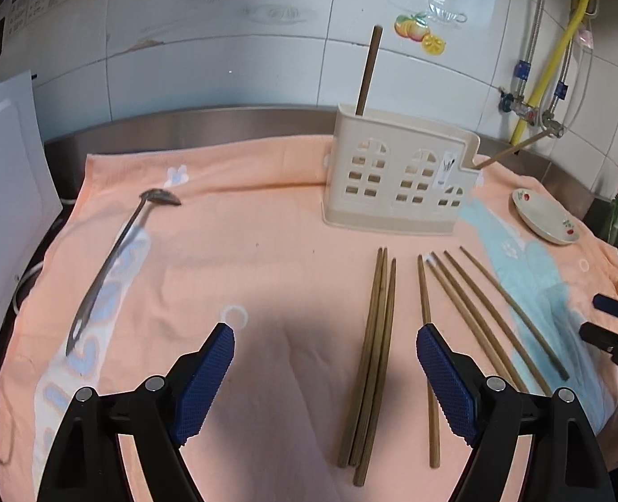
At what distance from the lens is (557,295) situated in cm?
28.2

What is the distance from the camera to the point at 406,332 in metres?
0.239

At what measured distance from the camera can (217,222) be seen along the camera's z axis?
0.324 m

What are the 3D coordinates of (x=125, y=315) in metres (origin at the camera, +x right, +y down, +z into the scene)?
(-0.170, 0.058, 0.206)

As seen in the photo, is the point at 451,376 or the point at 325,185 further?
the point at 325,185

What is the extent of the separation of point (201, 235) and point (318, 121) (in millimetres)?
232

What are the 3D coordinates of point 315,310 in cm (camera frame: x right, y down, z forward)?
(0.6, 5.5, 25.0)

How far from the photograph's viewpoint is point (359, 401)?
0.186m

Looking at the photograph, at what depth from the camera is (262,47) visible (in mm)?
303

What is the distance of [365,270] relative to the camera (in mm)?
294

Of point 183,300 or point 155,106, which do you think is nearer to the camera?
point 183,300

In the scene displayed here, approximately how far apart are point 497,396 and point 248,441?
0.547ft

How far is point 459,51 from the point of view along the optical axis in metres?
0.326

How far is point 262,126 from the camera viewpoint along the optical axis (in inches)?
14.38

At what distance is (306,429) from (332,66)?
43.8cm

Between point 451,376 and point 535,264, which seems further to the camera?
point 535,264

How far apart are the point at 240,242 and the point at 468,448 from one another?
30.7 centimetres

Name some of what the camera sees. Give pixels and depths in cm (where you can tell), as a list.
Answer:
- peach towel (242, 242): 30.4 cm
- white board (2, 180)
- metal spoon (97, 285): 22.1 cm
